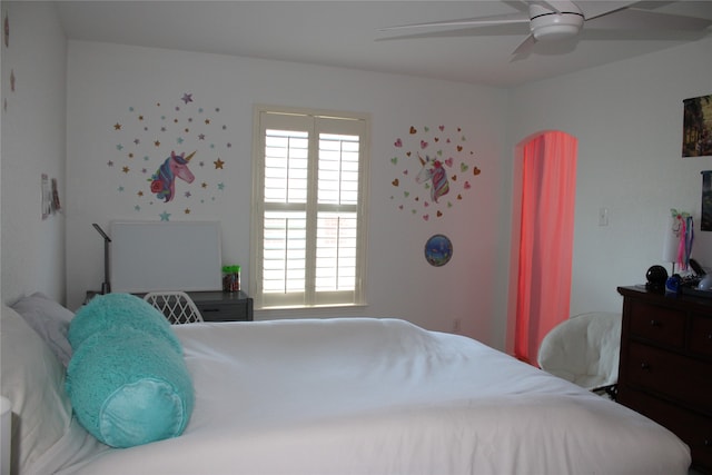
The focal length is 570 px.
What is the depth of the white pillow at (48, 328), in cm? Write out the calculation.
Edge pixels: (12, 303), (67, 366)
Physical size: about 28.6 cm
Size in pixels = sqrt((67 - 12)^2 + (366 - 303)^2) = 84 px
Distance = focal length * physical size / size in pixels = 570 * 28.6 / 84 = 194.1 cm
